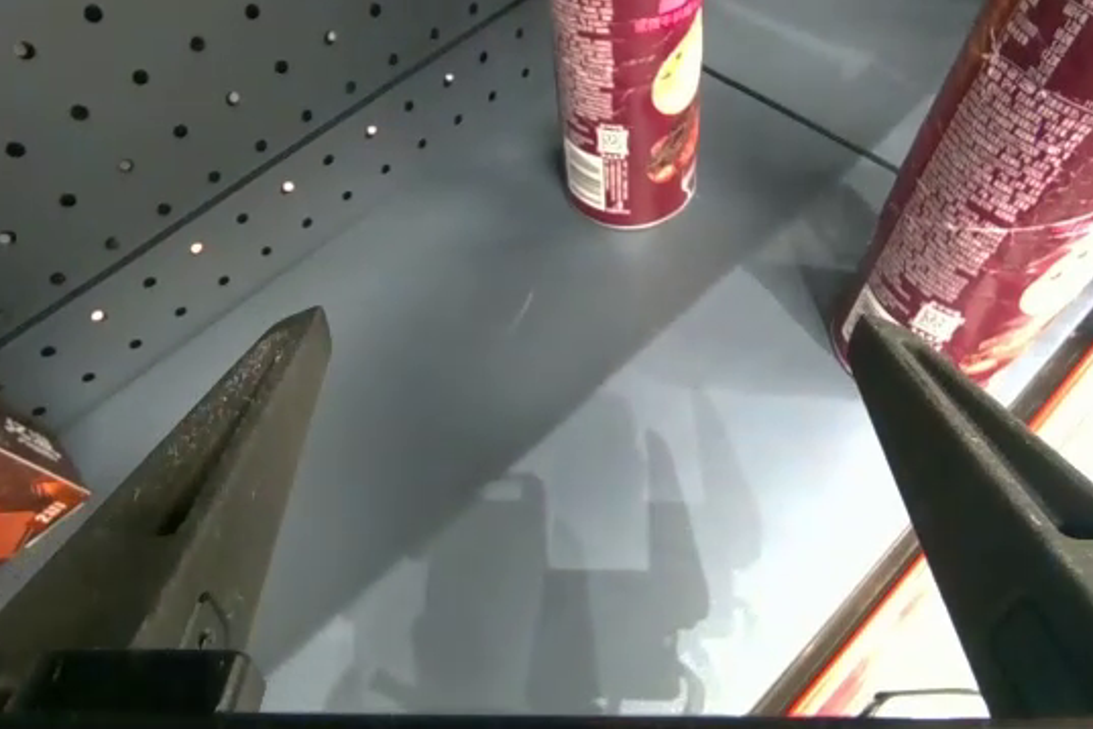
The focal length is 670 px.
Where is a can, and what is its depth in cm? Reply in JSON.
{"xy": [629, 37], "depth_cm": 24.2}
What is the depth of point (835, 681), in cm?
21.9
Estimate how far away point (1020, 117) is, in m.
0.163
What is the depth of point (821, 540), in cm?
24.3
